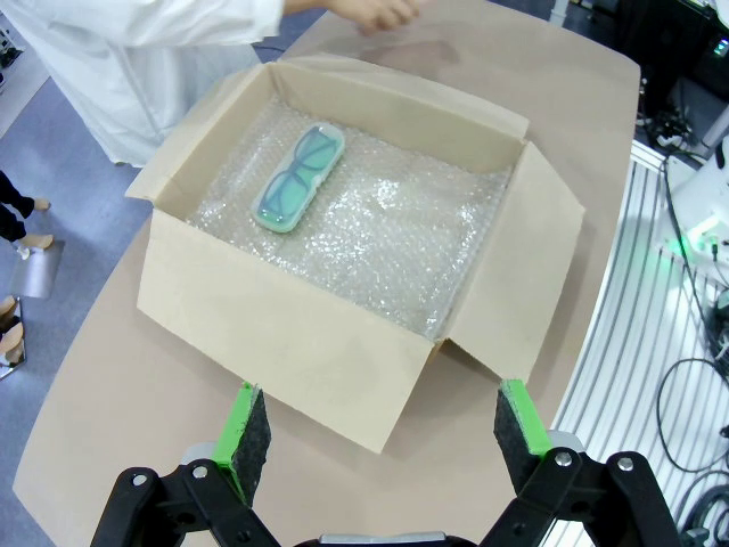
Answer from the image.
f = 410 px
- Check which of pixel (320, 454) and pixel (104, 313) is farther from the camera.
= pixel (104, 313)
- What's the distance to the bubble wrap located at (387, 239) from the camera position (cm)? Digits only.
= 49.2
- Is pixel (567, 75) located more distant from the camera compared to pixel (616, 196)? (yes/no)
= yes
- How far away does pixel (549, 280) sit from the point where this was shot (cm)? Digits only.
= 41.6
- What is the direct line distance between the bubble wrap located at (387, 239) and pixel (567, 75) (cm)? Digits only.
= 45.3
